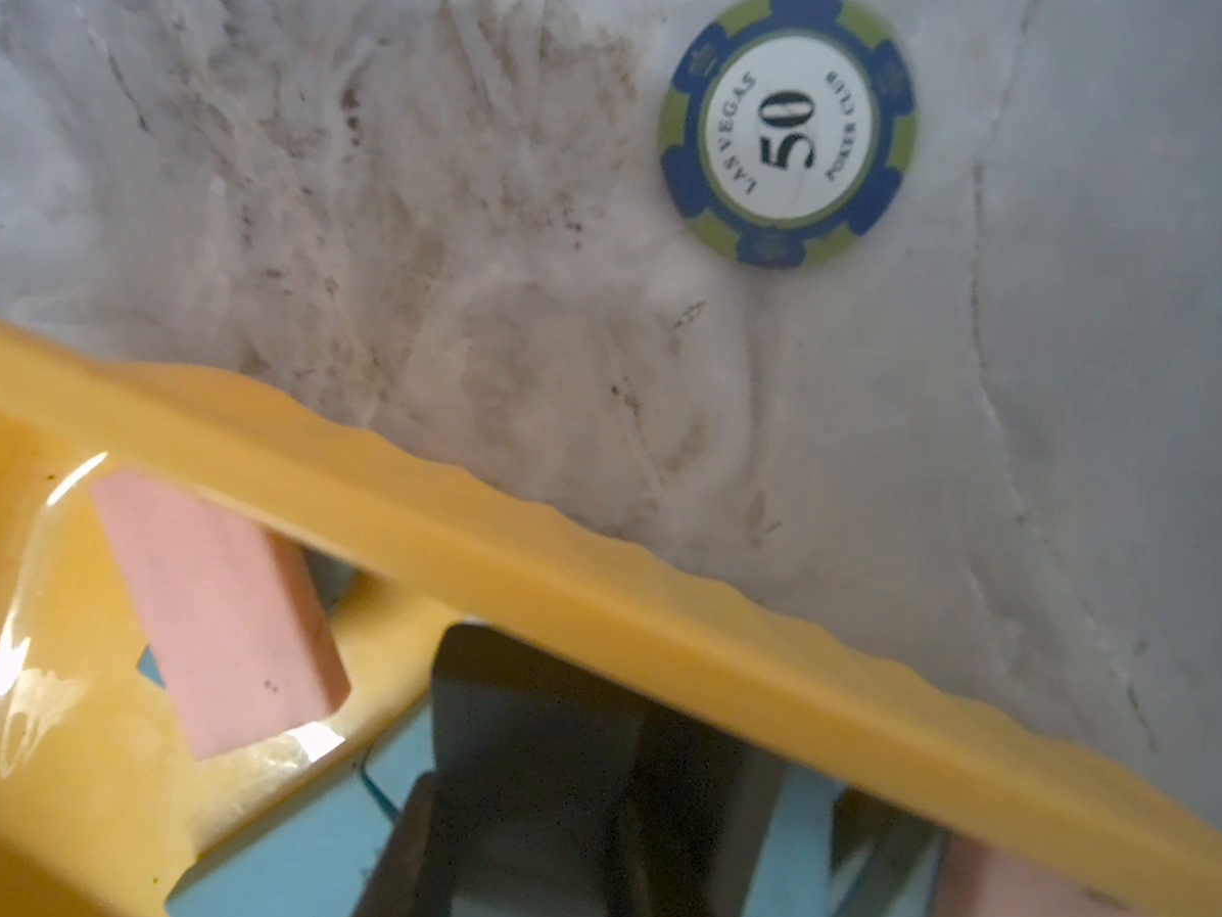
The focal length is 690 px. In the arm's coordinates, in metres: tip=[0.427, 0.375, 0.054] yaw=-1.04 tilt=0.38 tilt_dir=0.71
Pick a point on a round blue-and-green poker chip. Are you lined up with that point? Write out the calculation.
Round blue-and-green poker chip: at (787, 112)
Going straight down, the gripper lands at: (535, 807)
Offset right in the picture ≈ 0.038 m
Offset up in the picture ≈ 0.094 m
Picture right, in the arm's axes = (cos(yaw), sin(yaw)) = (cos(-1.04), sin(-1.04)) = (0.506, -0.862)
Picture up, in the arm's axes = (-sin(yaw), cos(yaw)) = (0.862, 0.506)
Move = offset right × picture right + offset up × picture up = 0.038 × (0.506, -0.862) + 0.094 × (0.862, 0.506) = (0.100, 0.015) m
Goal = tip + move = (0.427, 0.375) + (0.100, 0.015) = (0.527, 0.390) m
Length of the move = √(0.100² + 0.015²) = 0.101 m
Lined up (within 0.02 m)? 0.101 ≥ 0.02, so no
